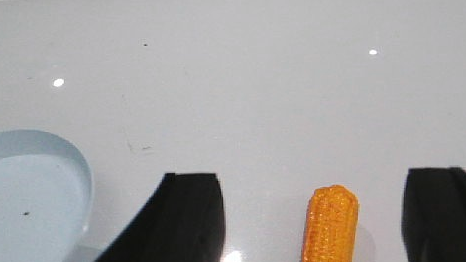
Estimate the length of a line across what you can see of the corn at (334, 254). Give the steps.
True span ≈ 4.1 cm
Edges: (302, 251), (352, 257)
Span in pixels = sqrt((352 - 302)^2 + (257 - 251)^2) = 50 px
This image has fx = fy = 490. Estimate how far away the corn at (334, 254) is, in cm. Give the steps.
Depth = focal length * true span / span in pixels = 490 * 4.1 / 50 = 40.2 cm
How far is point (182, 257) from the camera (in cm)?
8.5
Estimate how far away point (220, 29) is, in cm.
74.8
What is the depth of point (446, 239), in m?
0.090
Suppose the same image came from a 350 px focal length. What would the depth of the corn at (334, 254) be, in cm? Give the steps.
Depth = focal length * true span / span in pixels = 350 * 4.1 / 50 = 28.7 cm
